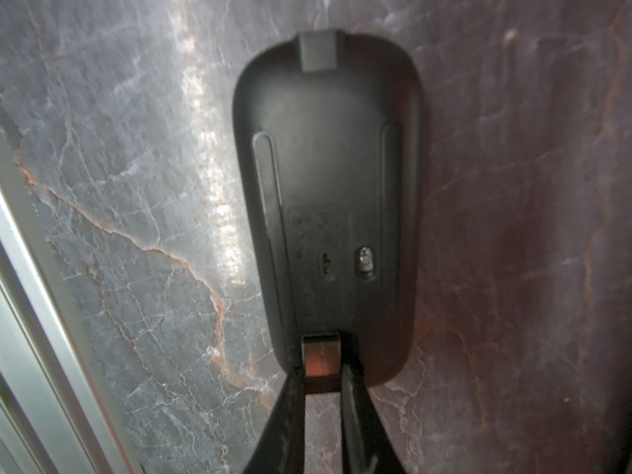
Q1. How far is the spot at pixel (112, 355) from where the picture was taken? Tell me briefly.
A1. Roughly 5.0 inches from the viewpoint.

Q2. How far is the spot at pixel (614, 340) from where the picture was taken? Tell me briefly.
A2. Roughly 4.7 inches from the viewpoint.

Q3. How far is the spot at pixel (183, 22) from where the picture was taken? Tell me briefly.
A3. Roughly 3.3 inches from the viewpoint.

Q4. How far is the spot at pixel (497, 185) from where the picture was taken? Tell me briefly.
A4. Roughly 3.8 inches from the viewpoint.

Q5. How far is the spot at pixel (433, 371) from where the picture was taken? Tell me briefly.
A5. Roughly 5.0 inches from the viewpoint.

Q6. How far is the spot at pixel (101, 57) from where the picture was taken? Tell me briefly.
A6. Roughly 3.4 inches from the viewpoint.

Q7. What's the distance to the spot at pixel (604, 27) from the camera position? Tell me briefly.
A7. It's roughly 3.2 inches from the lens.

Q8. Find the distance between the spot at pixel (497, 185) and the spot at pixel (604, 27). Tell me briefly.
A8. Just about 2.0 inches.

